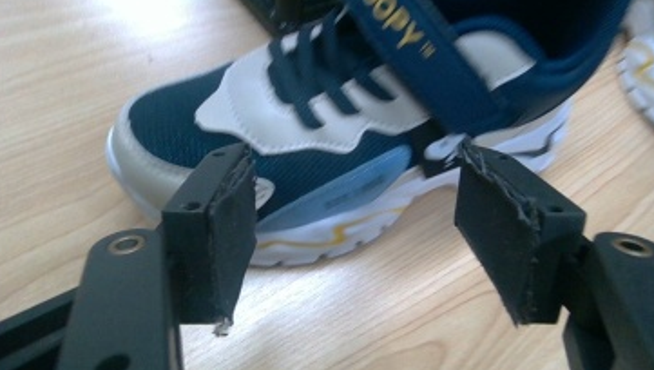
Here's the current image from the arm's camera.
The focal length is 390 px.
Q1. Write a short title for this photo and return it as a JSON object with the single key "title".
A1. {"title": "Gripper Approaching a Navy Sneaker"}

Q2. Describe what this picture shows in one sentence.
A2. A navy, white and grey sneaker with a strap and dark laces sits on a light wood-grain surface, with the black jaws of a gripper in front of it.

Q3. Estimate the camera's range to the spot at pixel column 596, row 35.
A3. ~14.0 cm

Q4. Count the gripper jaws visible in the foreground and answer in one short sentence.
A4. There are two gripper jaws.

Q5. Say the depth of the shoe at column 355, row 98.
A5. ~14.0 cm

